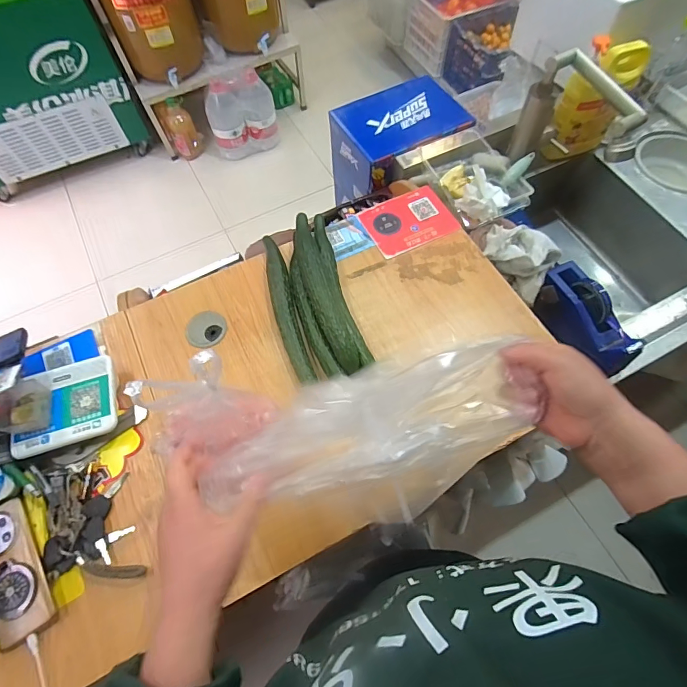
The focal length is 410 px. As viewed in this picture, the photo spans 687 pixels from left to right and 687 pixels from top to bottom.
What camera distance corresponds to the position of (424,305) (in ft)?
2.222

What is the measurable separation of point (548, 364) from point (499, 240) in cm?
39.7

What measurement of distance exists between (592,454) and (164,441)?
1.590 ft

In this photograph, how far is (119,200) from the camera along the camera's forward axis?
6.454 feet

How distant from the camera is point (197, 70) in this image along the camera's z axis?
1825mm

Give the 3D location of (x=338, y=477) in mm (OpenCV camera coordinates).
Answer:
(-5, 128, 388)

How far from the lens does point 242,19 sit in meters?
1.748

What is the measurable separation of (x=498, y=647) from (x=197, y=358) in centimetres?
30.7

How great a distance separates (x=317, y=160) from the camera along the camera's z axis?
6.230 ft

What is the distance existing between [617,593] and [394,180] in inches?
31.88

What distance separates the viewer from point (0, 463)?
53.8cm

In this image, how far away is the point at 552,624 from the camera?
24.2 cm

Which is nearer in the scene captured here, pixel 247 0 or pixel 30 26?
pixel 30 26

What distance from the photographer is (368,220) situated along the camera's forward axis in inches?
29.65

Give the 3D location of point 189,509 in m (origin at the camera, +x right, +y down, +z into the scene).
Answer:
(-0.131, 0.142, 0.347)

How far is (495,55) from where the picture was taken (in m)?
1.675

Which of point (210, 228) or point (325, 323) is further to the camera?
point (210, 228)

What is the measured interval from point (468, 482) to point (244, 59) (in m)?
2.091

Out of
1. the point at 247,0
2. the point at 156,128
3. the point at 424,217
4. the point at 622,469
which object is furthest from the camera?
the point at 156,128

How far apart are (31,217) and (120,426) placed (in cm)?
194.2

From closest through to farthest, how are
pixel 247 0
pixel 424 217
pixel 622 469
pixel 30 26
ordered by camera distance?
1. pixel 622 469
2. pixel 424 217
3. pixel 30 26
4. pixel 247 0

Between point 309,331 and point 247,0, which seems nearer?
point 309,331

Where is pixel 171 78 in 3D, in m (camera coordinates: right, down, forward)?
(-0.743, -1.143, 1.754)
